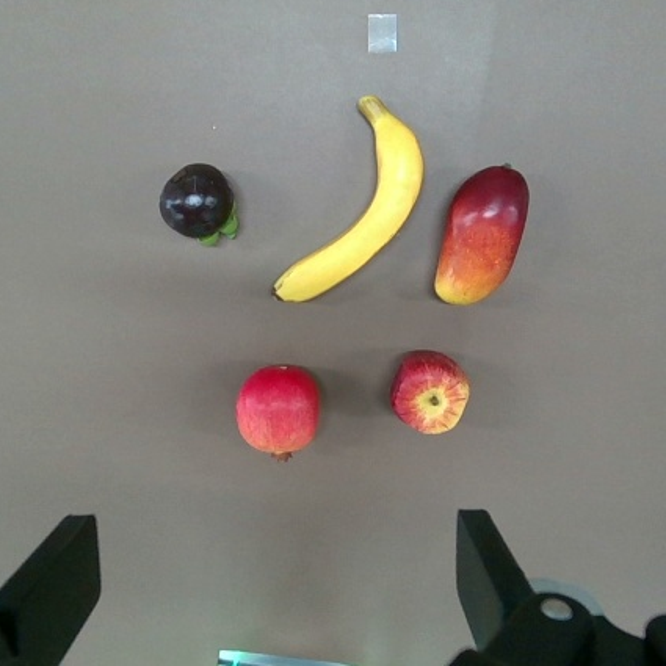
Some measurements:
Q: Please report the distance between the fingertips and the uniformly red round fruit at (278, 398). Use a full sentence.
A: From the end effector fingertips to the uniformly red round fruit at (278, 398) it is 14.2 inches.
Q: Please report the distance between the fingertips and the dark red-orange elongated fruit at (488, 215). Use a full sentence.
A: From the end effector fingertips to the dark red-orange elongated fruit at (488, 215) it is 14.8 inches.
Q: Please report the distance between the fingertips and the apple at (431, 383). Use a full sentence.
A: From the end effector fingertips to the apple at (431, 383) it is 14.4 inches.
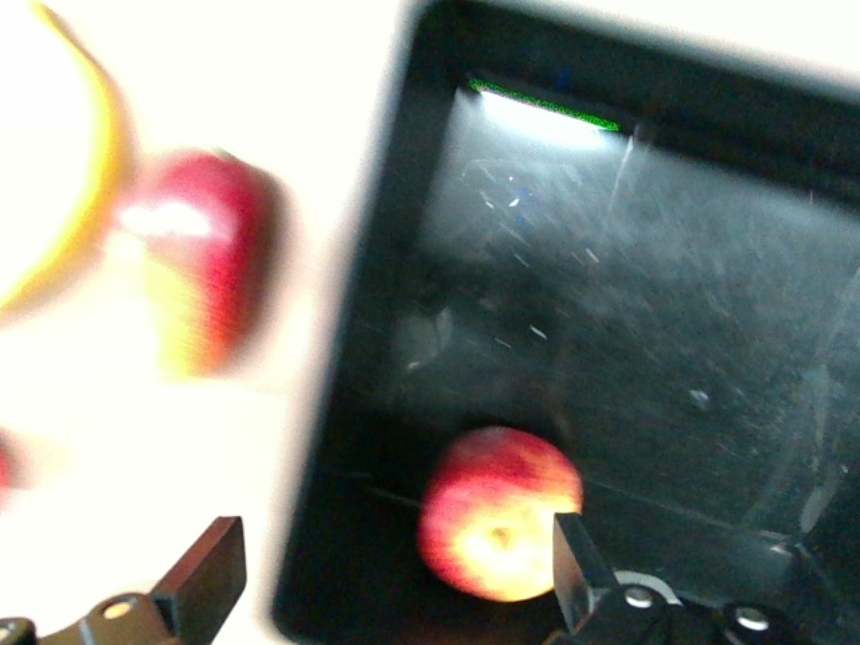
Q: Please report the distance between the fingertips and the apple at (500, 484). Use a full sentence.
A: From the end effector fingertips to the apple at (500, 484) it is 2.7 inches.
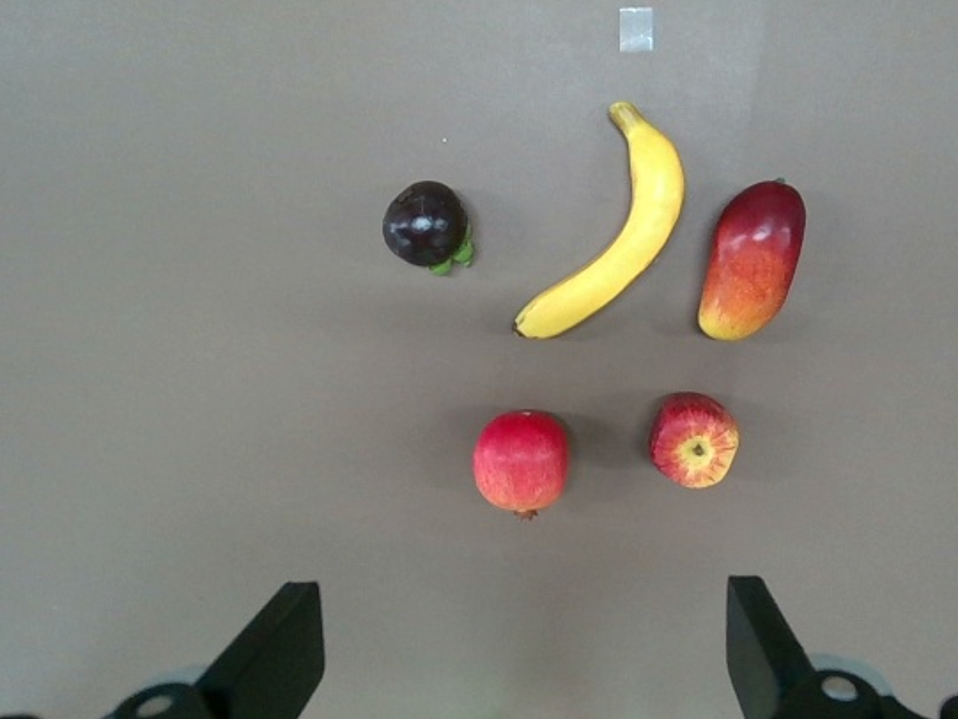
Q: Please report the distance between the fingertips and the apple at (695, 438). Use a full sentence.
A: From the end effector fingertips to the apple at (695, 438) it is 14.3 inches.
